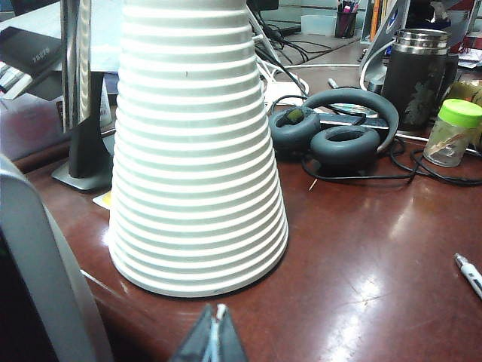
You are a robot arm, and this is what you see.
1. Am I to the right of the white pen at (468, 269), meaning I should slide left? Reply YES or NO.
NO
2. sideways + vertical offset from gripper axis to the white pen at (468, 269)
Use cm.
19.5 cm right / 12.7 cm down
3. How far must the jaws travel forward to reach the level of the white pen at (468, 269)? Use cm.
15.6 cm
